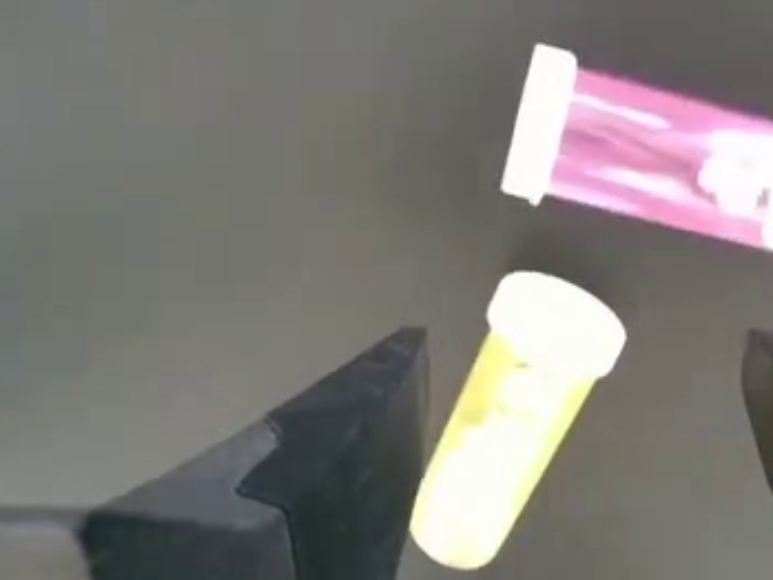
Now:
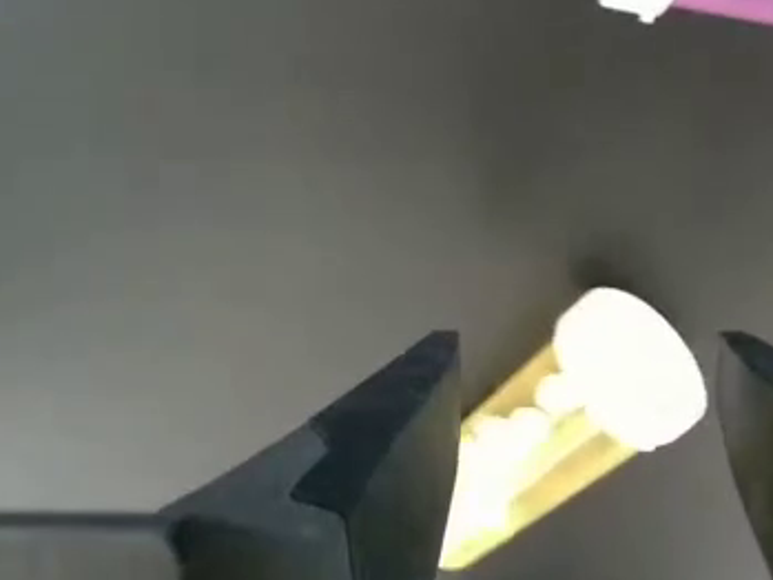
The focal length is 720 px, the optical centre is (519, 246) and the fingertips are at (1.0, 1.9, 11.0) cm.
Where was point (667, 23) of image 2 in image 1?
[547, 206]
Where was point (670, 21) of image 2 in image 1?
[548, 204]
